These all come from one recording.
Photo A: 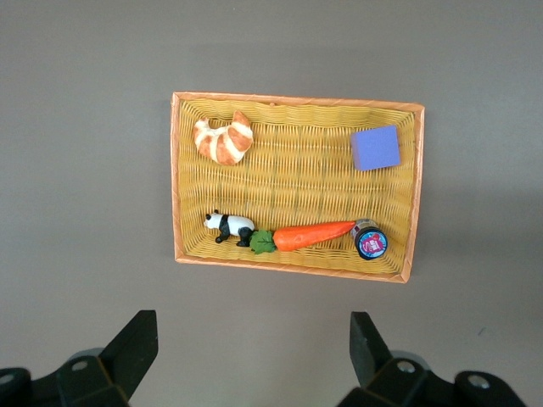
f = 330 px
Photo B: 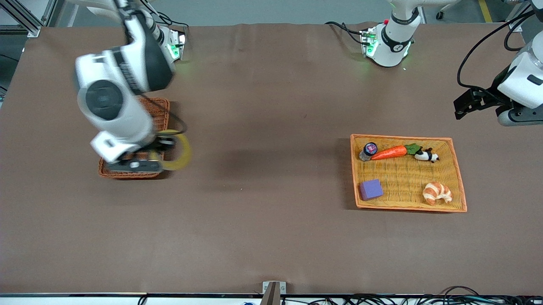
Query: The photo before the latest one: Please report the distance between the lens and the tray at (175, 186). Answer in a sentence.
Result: As far as I can tell, the tray at (175, 186) is 0.550 m from the camera.
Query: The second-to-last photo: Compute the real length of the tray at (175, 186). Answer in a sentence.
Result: The estimate for the length of the tray at (175, 186) is 0.399 m.
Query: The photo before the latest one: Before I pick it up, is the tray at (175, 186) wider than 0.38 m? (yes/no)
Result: No
